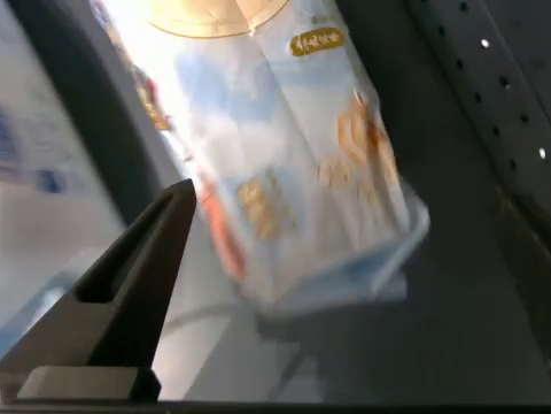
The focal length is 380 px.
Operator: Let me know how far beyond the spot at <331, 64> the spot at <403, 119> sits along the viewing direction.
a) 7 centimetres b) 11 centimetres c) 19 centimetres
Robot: b) 11 centimetres
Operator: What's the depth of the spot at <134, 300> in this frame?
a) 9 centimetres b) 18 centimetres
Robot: a) 9 centimetres
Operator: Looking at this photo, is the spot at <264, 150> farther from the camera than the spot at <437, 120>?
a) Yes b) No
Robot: b) No
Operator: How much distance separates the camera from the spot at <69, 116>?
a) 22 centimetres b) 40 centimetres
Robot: a) 22 centimetres
